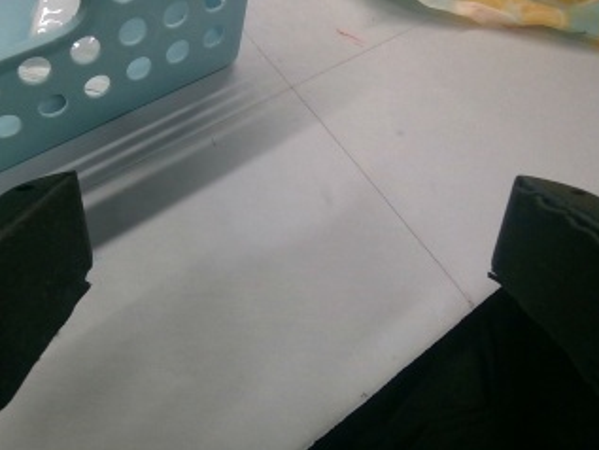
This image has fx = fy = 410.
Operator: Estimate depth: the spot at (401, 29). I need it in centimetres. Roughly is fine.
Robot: 20
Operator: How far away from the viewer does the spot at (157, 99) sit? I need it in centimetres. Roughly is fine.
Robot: 15
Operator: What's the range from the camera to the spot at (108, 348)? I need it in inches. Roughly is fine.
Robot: 5
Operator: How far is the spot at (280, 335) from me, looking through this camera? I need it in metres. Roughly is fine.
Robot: 0.13
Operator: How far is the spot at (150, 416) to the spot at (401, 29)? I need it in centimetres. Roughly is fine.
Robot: 19
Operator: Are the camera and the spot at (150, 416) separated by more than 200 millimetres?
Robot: no
